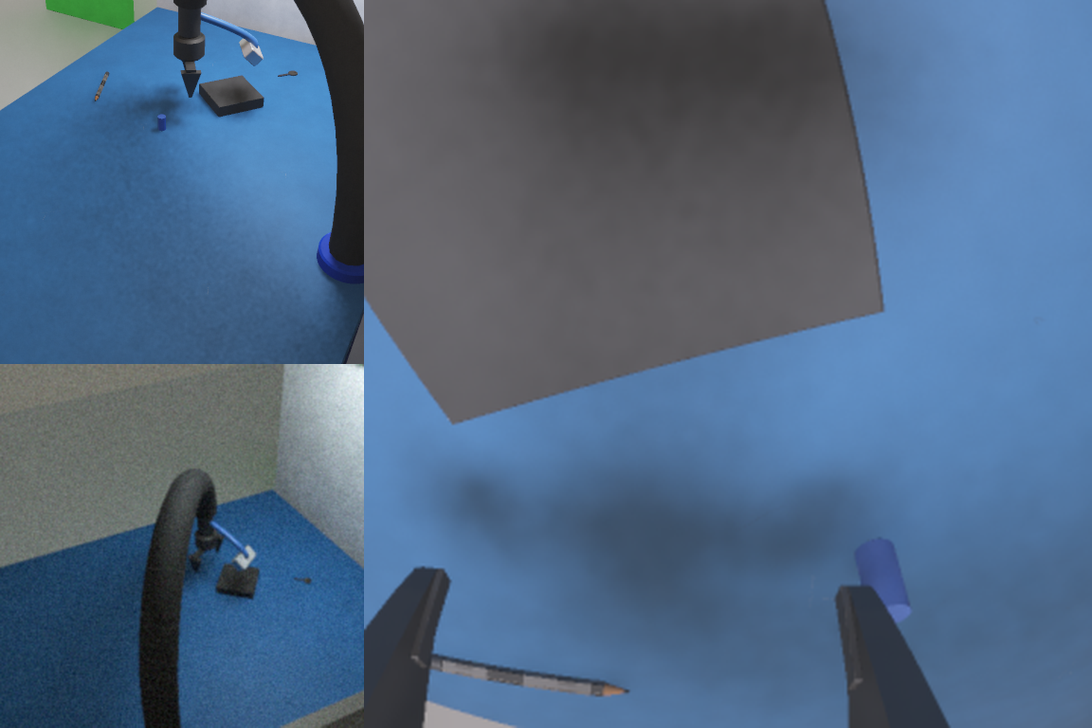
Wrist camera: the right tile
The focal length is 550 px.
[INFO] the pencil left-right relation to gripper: Left
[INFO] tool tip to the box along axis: 2.4 cm
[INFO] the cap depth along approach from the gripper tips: 3.4 cm
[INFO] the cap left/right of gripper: Right
